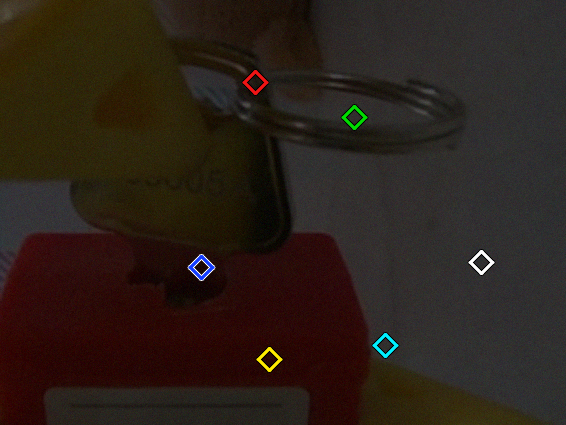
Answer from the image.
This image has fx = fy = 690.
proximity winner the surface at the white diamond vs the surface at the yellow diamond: The surface at the yellow diamond.
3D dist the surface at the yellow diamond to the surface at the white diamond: 0.224 meters.
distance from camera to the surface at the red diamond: 0.075 meters.
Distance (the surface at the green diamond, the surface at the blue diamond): 0.344 meters.
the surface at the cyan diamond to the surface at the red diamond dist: 0.309 meters.
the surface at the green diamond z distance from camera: 0.408 meters.
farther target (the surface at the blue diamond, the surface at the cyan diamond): The surface at the cyan diamond.
